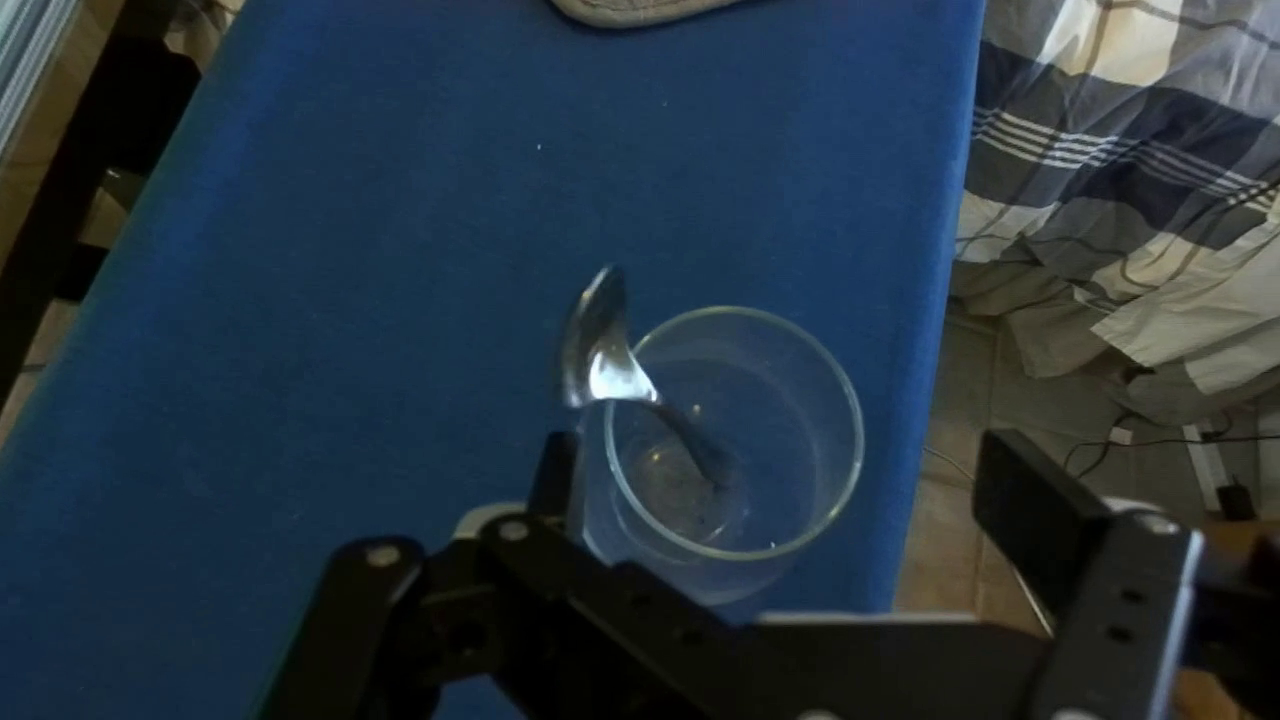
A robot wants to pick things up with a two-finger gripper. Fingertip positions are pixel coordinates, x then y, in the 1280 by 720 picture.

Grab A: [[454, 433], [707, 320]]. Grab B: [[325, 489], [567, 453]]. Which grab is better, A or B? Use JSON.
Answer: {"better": "A", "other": "finger_hits_object"}

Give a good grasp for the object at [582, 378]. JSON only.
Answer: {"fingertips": [[514, 343], [682, 410]]}

